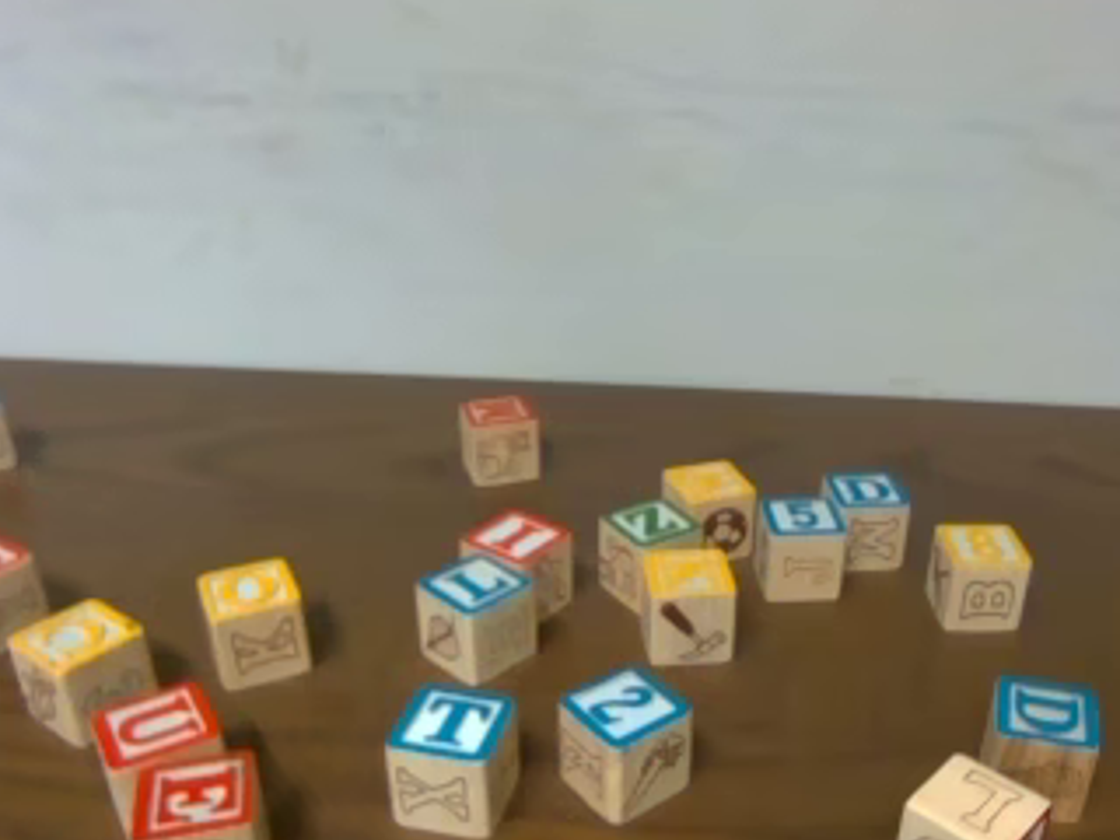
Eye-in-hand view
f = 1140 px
After mirroring the image top-to-bottom, which would appear higher, the pale block seen at (981, 558) or the pale wooden cube seen at (974, 820)?
A. the pale wooden cube B. the pale block
A. the pale wooden cube
To look directly at the pale wooden cube seen at (974, 820), should a person sharing the camera's viewpoint turn left or right?
A. right B. left
A. right
